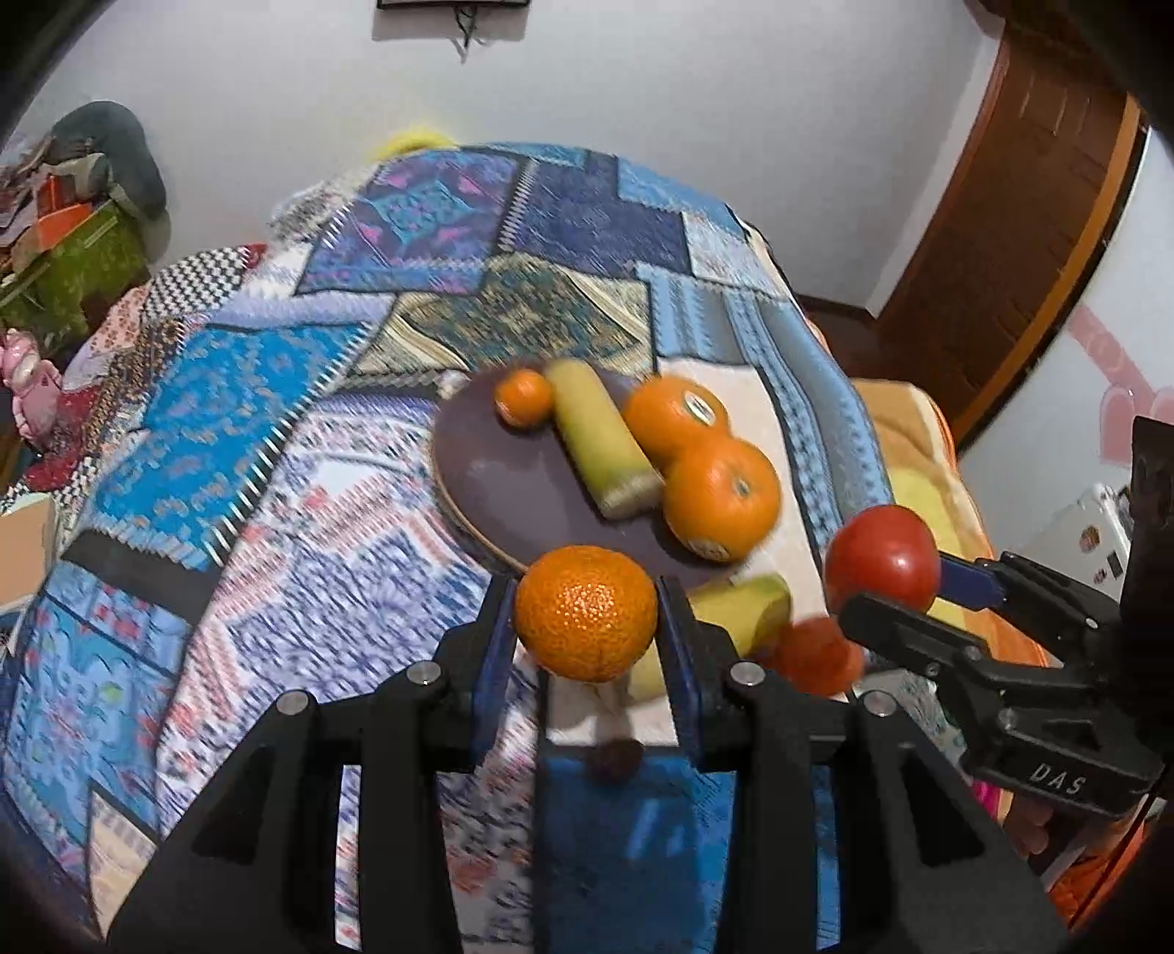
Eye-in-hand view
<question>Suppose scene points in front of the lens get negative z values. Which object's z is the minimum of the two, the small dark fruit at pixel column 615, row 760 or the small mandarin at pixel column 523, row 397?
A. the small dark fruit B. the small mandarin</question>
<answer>B</answer>
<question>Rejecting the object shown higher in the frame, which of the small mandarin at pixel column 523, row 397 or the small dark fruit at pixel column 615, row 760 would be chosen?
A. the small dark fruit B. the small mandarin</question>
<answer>A</answer>
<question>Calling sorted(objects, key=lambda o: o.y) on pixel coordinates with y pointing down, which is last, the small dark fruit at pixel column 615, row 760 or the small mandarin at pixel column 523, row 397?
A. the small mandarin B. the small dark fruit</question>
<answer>B</answer>
